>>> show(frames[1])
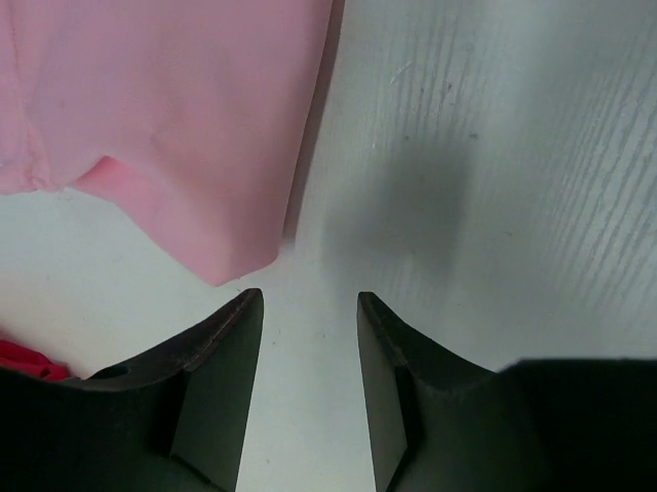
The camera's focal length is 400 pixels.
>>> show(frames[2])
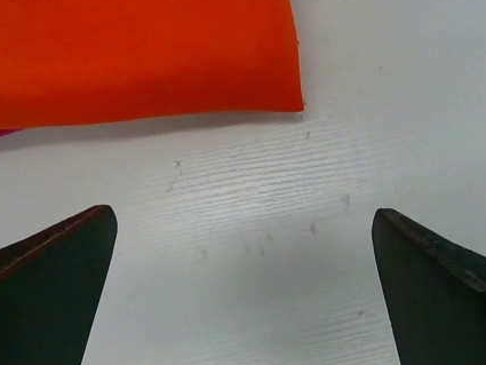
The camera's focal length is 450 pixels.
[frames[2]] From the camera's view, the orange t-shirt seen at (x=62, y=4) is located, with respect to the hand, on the left.
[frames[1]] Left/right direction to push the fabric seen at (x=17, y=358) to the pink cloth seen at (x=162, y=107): right.
